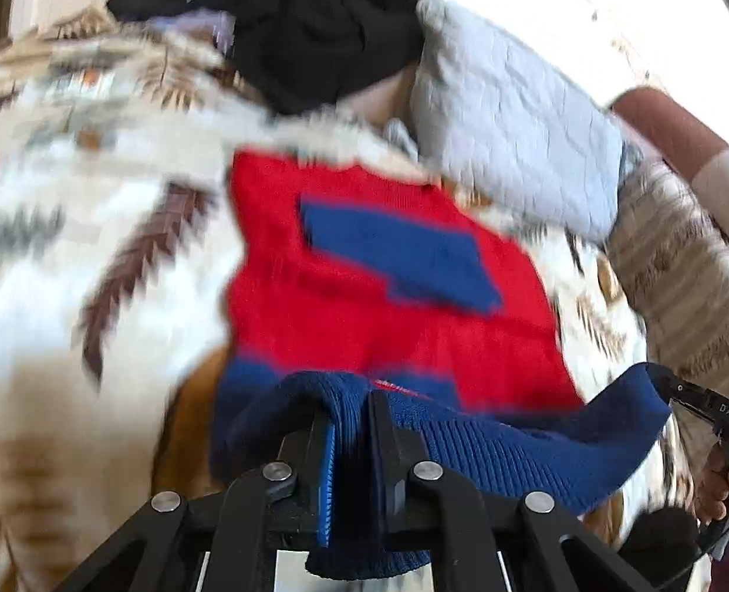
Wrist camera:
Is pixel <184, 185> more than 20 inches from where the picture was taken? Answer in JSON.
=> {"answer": false}
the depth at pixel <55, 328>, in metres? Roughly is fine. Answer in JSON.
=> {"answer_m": 0.17}
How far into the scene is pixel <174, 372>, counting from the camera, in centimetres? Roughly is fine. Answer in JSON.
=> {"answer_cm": 20}
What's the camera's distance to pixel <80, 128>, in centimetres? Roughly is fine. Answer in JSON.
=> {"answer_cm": 27}
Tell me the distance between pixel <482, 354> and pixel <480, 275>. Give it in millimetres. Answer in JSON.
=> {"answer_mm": 103}
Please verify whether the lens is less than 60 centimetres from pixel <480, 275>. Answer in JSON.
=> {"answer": true}
